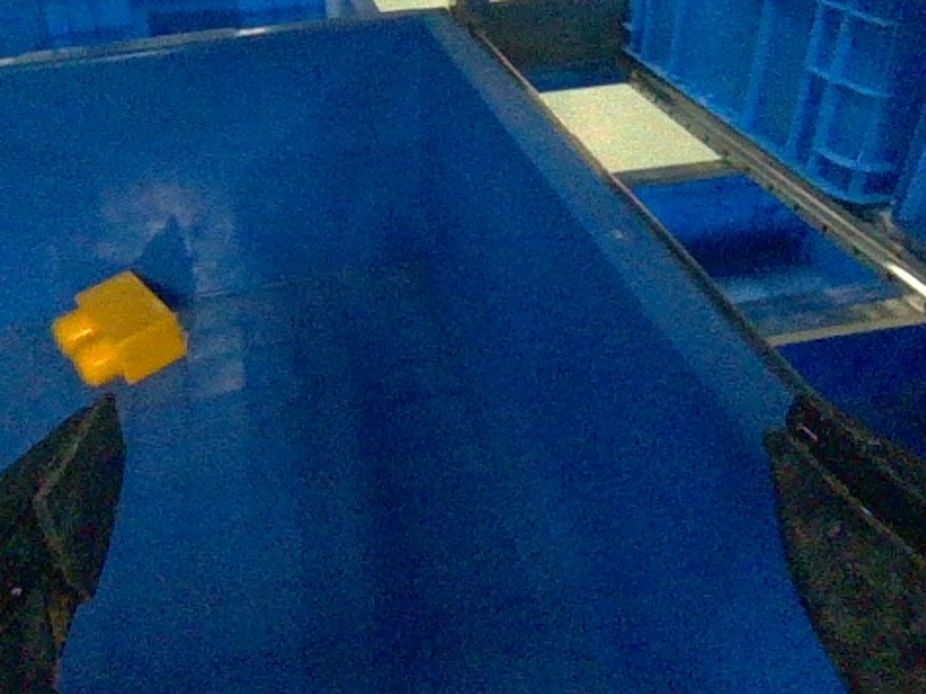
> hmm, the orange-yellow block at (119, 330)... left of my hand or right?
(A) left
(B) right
(A) left
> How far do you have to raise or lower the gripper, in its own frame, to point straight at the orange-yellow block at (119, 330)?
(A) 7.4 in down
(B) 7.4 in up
(A) 7.4 in down
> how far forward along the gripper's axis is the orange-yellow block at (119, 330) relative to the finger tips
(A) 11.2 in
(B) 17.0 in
(A) 11.2 in
